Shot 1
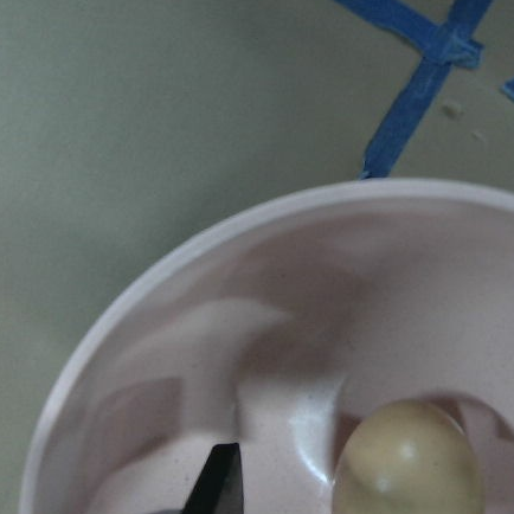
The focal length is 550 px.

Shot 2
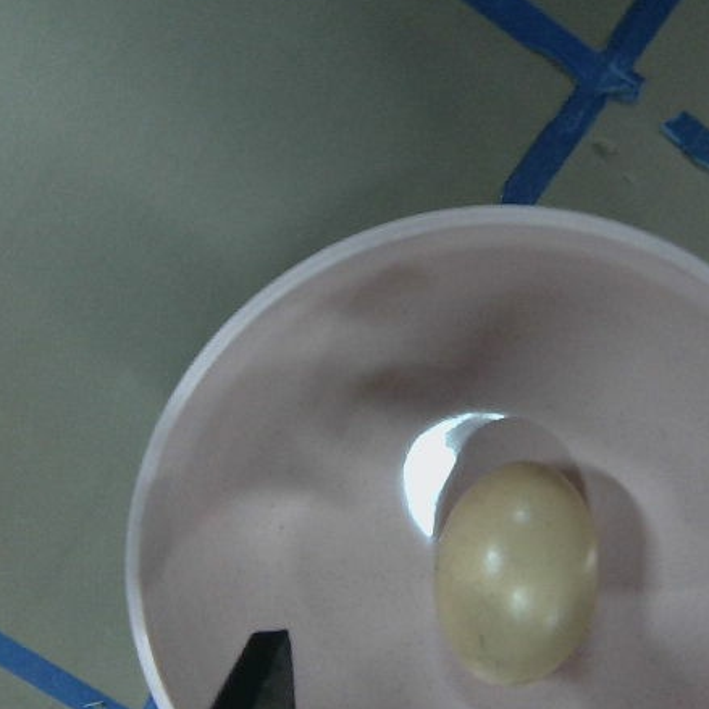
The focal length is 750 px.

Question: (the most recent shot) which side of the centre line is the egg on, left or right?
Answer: Right

